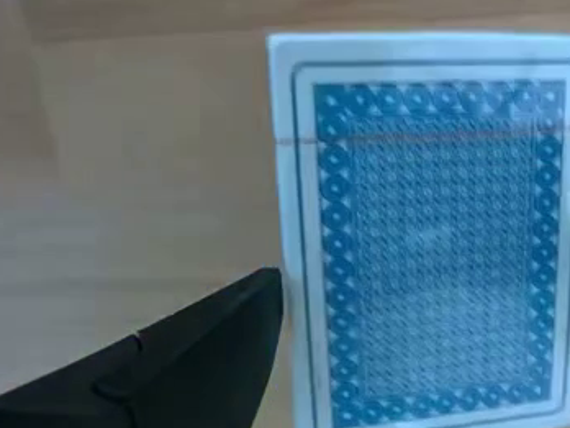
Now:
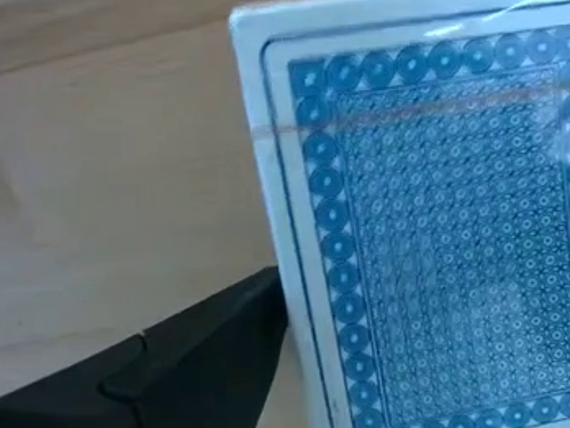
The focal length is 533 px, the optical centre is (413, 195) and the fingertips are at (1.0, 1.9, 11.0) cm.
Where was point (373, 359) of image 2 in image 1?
[356, 341]
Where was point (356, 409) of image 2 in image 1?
[335, 382]
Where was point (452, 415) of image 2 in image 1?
[416, 394]
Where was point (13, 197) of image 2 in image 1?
[56, 153]
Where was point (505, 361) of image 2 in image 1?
[465, 352]
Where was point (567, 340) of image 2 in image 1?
[517, 339]
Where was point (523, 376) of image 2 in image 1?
[479, 366]
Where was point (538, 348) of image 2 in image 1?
[493, 344]
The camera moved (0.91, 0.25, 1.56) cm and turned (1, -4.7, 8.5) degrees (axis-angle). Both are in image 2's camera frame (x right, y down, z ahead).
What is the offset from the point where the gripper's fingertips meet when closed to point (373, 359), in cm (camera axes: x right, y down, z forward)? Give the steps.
In image 1: (356, 341)
Lens distortion: small
With the camera's turn undone = (356, 341) rotated by (-1, 4.7, -8.5) degrees = (422, 354)
Disparity in x = 422 - 373 = 49 px
Pixels from centre = 422 - 413 = 9 px
Depth = (focal length × move right - pixels from centre × move ahead) / disparity = (533 × 0.91 - 9 × 1.56) / 49 = (485.03 - 14.04) / 49 = 470.99 / 49 = 9.6 cm
Right of the camera = (x - centre x) × depth / focal length = (373 - 413) × 9.6 / 533 = -0.7 cm
Down from the camera = (y - centre y) × depth / focal length = (359 - 195) × 9.6 / 533 = 3.0 cm
Offset = (right, down, depth) - fingertips = (-0.7, 3.0, 9.6) - (1.0, 1.9, 11.0) = (-1.7, 1.1, -1.4) cm
Between the fingers? yes
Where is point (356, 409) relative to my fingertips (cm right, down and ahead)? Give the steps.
In image 1: (335, 382)
Lens distortion: small
With the camera's turn undone = (335, 382) rotated by (-1, 4.7, -8.5) degrees = (408, 398)
Disparity in x = 408 - 356 = 52 px
Pixels from centre = 408 - 413 = -5 px
Depth = (focal length × move right - pixels from centre × move ahead) / disparity = (533 × 0.91 - (-5) × 1.56) / 52 = (485.03 - (-7.8)) / 52 = 492.83 / 52 = 9.5 cm
Right of the camera = (x - centre x) × depth / focal length = (356 - 413) × 9.5 / 533 = -1.0 cm
Down from the camera = (y - centre y) × depth / focal length = (409 - 195) × 9.5 / 533 = 3.8 cm
Offset = (right, down, depth) - fingertips = (-1.0, 3.8, 9.5) - (1.0, 1.9, 11.0) = (-2.0, 1.9, -1.5) cm
Between the fingers? maybe
